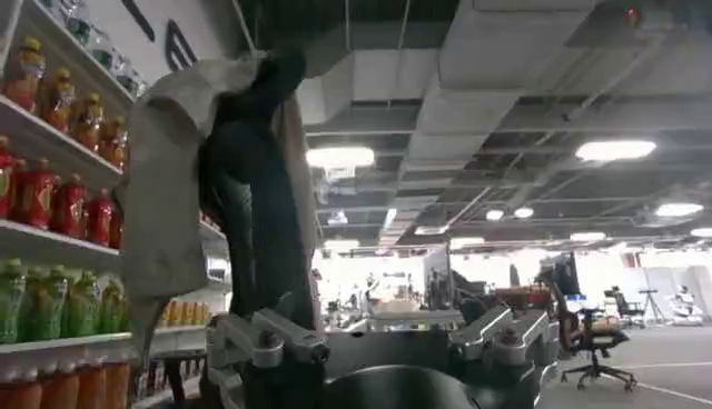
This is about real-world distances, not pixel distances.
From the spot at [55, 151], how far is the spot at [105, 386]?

Roughly 625 mm in a straight line.

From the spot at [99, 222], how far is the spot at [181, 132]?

Roughly 846 mm in a straight line.

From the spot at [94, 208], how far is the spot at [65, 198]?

Roughly 113 mm in a straight line.

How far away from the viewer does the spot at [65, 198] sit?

It's 888 mm away.

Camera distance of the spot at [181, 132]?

Estimated at 361 mm.

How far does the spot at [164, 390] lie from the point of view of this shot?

Roughly 1235 mm from the viewpoint.

